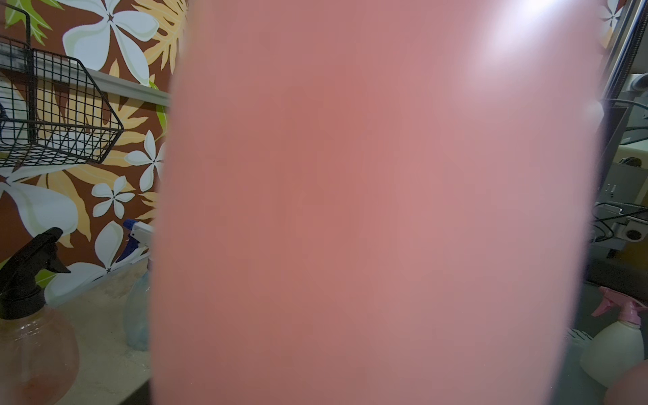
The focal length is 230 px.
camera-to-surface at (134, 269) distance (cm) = 54.1
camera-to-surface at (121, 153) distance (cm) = 50.9
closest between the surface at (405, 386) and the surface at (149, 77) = surface at (405, 386)
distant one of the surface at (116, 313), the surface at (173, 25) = surface at (173, 25)
